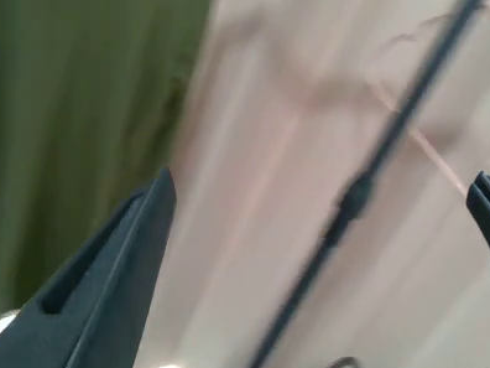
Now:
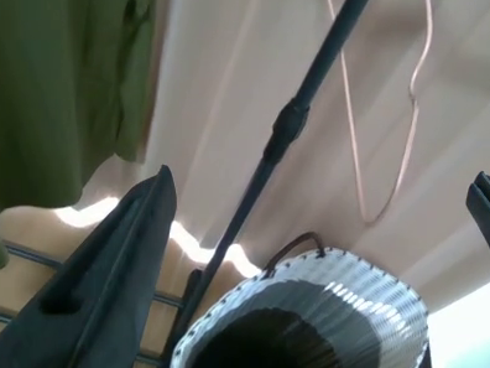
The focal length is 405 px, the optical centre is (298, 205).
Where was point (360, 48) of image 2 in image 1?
[395, 161]
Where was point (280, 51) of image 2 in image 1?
[316, 163]
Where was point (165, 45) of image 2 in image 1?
[203, 154]
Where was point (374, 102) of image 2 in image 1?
[407, 217]
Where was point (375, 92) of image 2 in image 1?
[408, 206]
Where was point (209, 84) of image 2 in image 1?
[240, 197]
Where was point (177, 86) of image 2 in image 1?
[207, 197]
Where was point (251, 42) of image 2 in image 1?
[289, 153]
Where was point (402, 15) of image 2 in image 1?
[435, 129]
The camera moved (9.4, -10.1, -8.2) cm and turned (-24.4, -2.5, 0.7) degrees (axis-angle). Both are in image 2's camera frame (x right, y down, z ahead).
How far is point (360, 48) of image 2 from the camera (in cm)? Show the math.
In image 1: (395, 161)
Lens distortion: small
Corrected for the turn = (395, 161) rotated by (24.4, 2.5, -0.7) degrees = (429, -38)
Disparity in y = -38 - 48 = -86 px
Pixels from centre = -38 - 205 = -243 px
Depth = (focal length * move down - pixels from centre * move ahead) / disparity = (405 * (-10.1) - (-243) * (-8.2)) / (-86) = (-4090.5 - 1992.6) / (-86) = -6083.1 / (-86) = 70.7 cm
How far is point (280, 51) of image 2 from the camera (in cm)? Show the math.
In image 1: (316, 163)
Lens distortion: small
Corrected for the turn = (316, 163) rotated by (24.4, 2.5, -0.7) degrees = (336, -33)
Disparity in y = -33 - 51 = -84 px
Pixels from centre = -33 - 205 = -238 px
Depth = (focal length * move down - pixels from centre * move ahead) / disparity = (405 * (-10.1) - (-238) * (-8.2)) / (-84) = (-4090.5 - 1951.6) / (-84) = -6042.1 / (-84) = 71.9 cm
